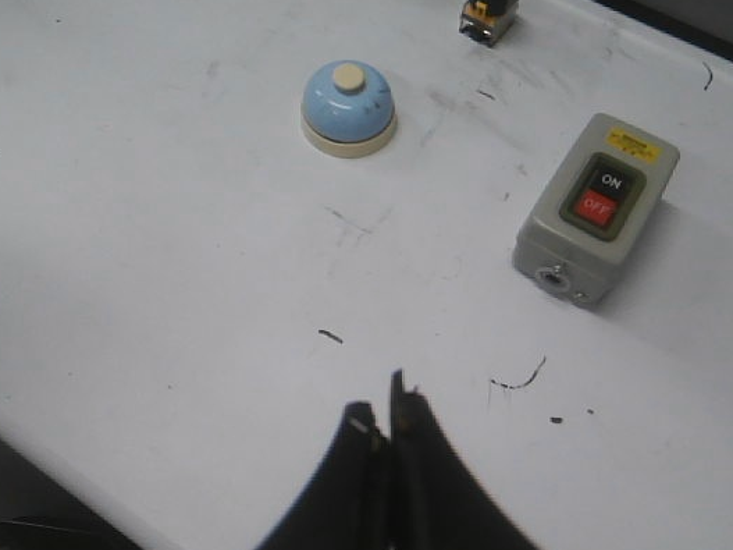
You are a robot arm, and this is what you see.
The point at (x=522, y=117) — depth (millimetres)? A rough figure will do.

468

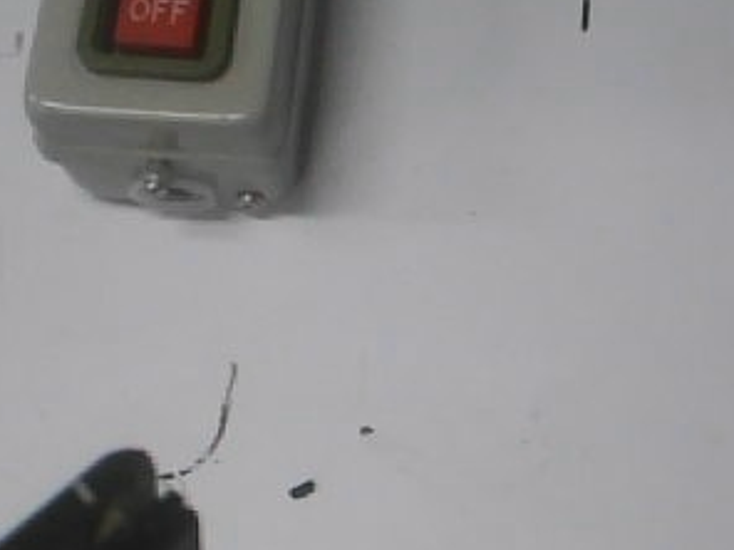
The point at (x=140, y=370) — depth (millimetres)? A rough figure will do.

312

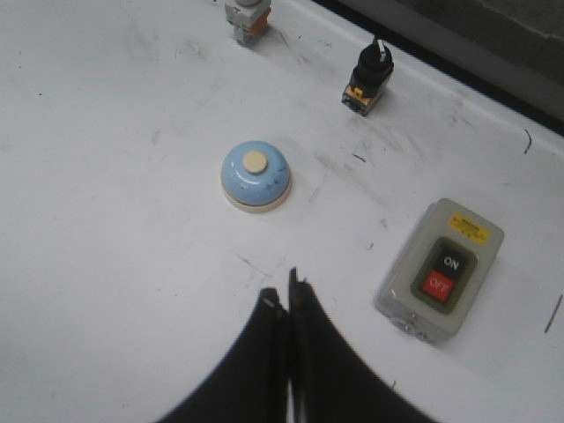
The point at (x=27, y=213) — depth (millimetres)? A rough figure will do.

373

